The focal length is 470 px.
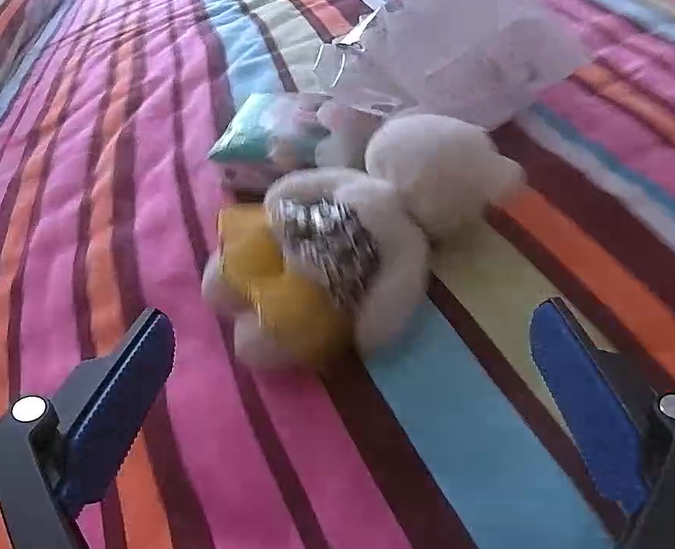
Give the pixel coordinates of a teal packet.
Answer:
(252,130)

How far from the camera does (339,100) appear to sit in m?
0.19

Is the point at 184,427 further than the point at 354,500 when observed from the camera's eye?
Yes

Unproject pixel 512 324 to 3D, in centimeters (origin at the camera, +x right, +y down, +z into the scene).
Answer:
(5.6, 1.8, 14.6)

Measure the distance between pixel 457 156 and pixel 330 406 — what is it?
0.300ft

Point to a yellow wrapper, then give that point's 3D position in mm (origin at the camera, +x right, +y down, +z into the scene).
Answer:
(279, 288), at (-18, 5, 144)

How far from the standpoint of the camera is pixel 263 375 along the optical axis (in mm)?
156

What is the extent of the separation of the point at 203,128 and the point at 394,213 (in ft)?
0.50

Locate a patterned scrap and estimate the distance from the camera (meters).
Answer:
(324, 227), 0.150 meters

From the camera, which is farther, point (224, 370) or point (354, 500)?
point (224, 370)

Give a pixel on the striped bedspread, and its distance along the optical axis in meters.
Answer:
[505,457], 0.122 meters

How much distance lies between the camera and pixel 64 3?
2.312ft

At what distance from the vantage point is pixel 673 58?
8.28 inches

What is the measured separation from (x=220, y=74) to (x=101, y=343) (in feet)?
0.67

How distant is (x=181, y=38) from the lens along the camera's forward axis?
1.183 ft

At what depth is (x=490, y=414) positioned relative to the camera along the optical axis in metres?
0.13

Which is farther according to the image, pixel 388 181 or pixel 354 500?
pixel 388 181

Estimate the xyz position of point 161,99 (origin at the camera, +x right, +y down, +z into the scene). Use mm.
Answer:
(-122, -115, 290)

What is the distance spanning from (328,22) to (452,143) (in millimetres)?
217

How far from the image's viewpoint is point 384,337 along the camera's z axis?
0.15 meters

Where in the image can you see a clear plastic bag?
(451, 50)

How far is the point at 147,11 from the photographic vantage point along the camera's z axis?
456 mm
